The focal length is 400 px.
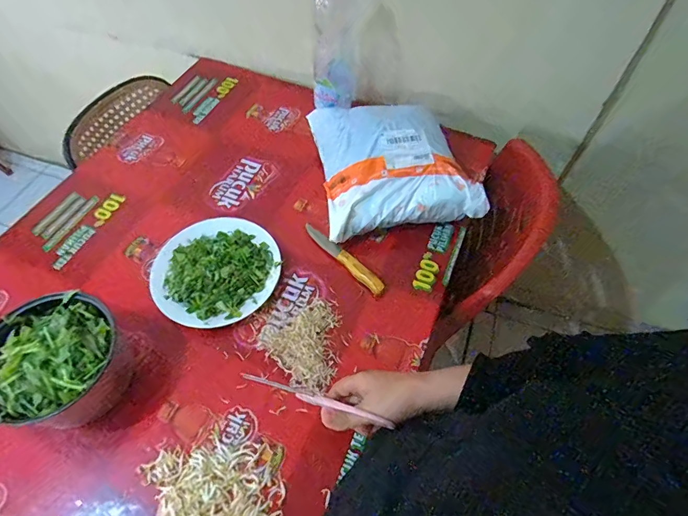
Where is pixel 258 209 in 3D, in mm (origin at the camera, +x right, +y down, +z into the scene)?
(-171, -97, 807)

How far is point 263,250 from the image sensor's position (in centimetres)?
72.7

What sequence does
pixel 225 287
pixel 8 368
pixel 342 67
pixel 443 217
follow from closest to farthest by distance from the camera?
pixel 8 368 < pixel 225 287 < pixel 443 217 < pixel 342 67

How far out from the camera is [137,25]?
3.725ft

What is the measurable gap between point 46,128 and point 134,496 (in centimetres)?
149.9

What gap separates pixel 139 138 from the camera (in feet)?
2.984

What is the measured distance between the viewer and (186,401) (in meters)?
0.605

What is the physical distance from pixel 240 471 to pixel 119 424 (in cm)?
19.4

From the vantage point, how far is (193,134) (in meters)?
0.923

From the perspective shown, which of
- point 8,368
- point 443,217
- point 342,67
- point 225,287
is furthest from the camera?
point 342,67

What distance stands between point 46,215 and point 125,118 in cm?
30.3

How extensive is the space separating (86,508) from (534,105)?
3.356ft

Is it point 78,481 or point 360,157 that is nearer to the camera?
point 78,481

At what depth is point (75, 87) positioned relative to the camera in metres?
1.344

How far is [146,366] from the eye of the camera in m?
0.630

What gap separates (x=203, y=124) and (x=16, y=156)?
4.554 feet

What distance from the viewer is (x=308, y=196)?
81.5 centimetres

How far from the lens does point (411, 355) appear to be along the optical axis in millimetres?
646

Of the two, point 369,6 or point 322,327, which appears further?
point 369,6

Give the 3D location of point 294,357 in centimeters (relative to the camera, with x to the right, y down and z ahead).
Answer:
(-7.8, 15.6, 63.2)

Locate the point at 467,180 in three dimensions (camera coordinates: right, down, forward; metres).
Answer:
(0.220, -0.138, 0.719)

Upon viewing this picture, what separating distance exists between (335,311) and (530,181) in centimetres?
45.6

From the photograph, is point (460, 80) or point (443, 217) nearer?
point (443, 217)
